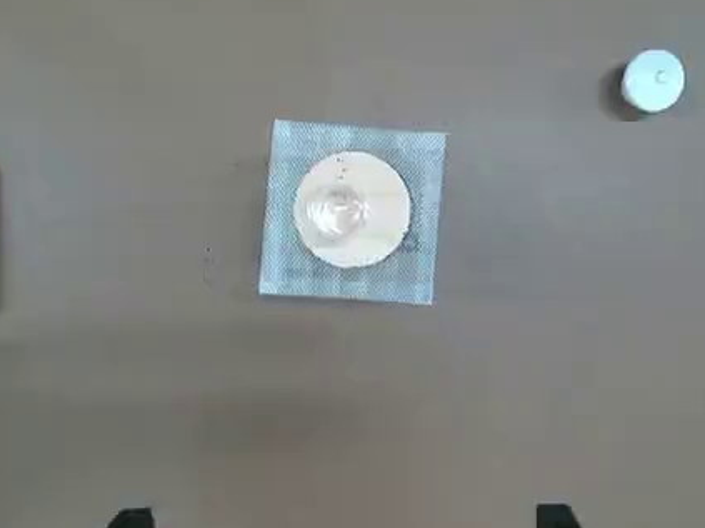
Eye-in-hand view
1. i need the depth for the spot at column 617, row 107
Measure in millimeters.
578 mm
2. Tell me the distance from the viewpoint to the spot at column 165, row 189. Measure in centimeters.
60.4 cm
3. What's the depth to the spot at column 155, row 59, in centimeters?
60.0 cm
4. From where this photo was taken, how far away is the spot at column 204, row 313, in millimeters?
607 mm
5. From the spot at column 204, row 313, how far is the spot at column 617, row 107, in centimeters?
42.4 cm
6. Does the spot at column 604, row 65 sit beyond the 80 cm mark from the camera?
no
